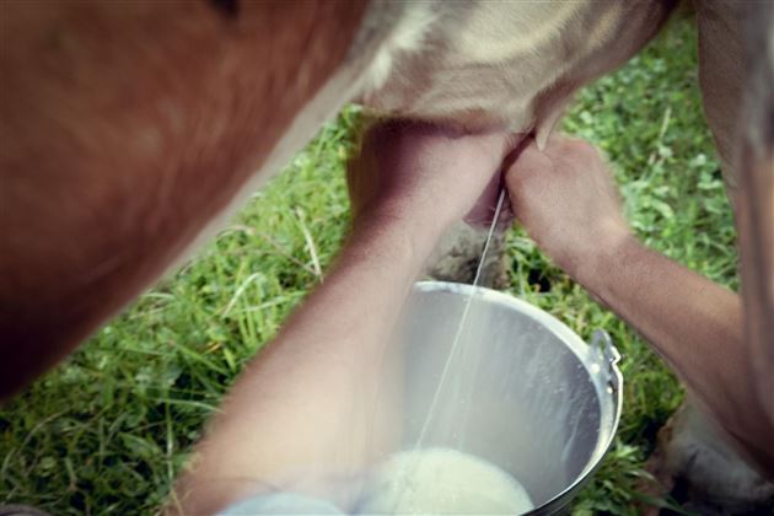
Work out how far the metal bucket at <506, 387> is from the camera's viewpoint. Give it in cm.
approximately 185 cm
